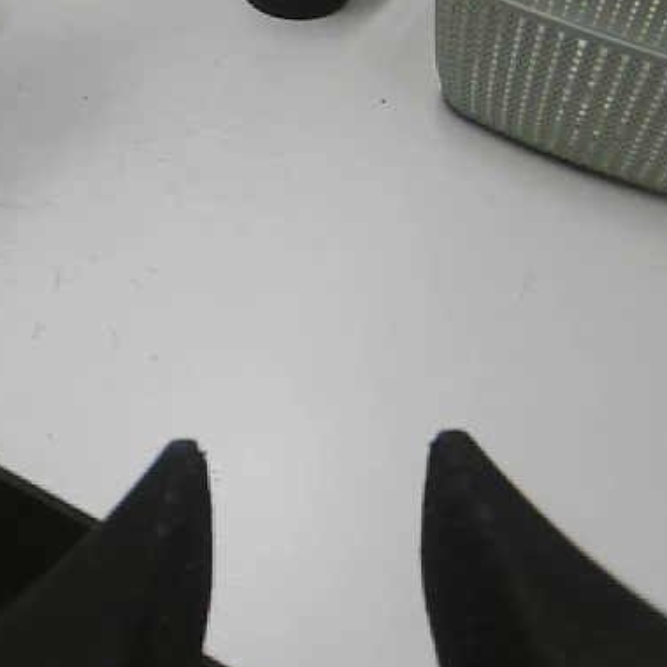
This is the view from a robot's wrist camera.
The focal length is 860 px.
Operator: sideways + vertical offset from gripper axis to the basket located at (x=639, y=55)
Report lengths in centimetres. Round it.
Robot: right by 16 centimetres, up by 2 centimetres
Operator: How far does the hand need to go straight ahead to be even with the basket located at (x=639, y=55)? Report lengths in centimetres. Round it.
Robot: 33 centimetres
